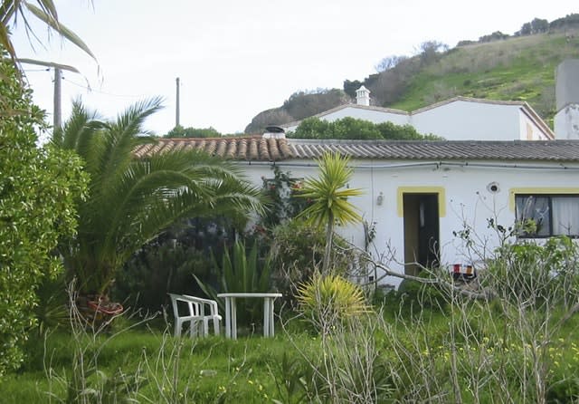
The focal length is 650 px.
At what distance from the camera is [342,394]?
14.8 feet

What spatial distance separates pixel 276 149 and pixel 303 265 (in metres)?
3.90

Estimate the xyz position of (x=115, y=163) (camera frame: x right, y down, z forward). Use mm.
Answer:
(-2755, -608, 10336)

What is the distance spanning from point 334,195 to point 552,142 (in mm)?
9181

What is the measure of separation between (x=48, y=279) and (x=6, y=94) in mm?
3380

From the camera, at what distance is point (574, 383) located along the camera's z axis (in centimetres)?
654

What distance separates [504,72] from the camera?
7219cm

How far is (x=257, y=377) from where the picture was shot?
7641mm

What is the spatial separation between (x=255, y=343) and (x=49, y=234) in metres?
3.56

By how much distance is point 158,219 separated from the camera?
1052 centimetres

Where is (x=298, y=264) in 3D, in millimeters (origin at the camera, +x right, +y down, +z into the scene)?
(183, 1210, 12570)

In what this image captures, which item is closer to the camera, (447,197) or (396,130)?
(447,197)

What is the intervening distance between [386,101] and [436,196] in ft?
175

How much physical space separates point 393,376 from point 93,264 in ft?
22.7

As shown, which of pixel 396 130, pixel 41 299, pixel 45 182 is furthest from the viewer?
pixel 396 130

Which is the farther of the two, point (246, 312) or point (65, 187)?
point (246, 312)

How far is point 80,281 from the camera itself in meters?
10.2

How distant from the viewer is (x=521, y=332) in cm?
370

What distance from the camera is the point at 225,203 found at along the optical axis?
11.1m

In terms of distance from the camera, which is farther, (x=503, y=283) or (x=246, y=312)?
(x=246, y=312)

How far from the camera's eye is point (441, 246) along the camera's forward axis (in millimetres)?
15234

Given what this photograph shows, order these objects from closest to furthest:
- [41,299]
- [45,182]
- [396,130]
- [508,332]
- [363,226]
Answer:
[508,332] → [45,182] → [41,299] → [363,226] → [396,130]

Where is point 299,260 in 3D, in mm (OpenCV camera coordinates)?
(199, 1115, 12484)
